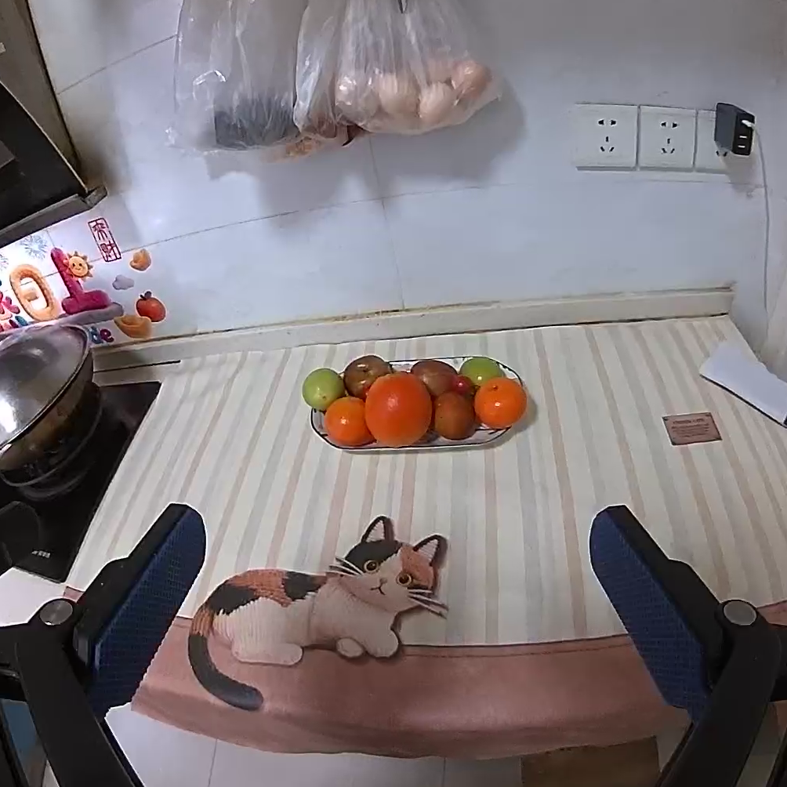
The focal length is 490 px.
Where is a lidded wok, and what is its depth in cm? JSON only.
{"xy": [19, 393], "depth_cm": 55.1}
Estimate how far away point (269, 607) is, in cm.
46.3
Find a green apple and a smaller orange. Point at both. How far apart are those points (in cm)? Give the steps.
Green apple: at (322, 386), depth: about 61.0 cm
Smaller orange: at (348, 422), depth: about 57.9 cm
Difference in the image plane: about 5.6 cm
Depth difference = 61.0 - 57.9 = 3.1 cm
Distance = sqrt(difference in the image plane^2 + depth difference^2) = sqrt(5.6^2 + 3.1^2) = 6.4 cm
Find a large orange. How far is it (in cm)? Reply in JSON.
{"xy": [397, 408], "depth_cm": 54.2}
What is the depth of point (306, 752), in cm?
45.4
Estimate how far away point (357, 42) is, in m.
0.421
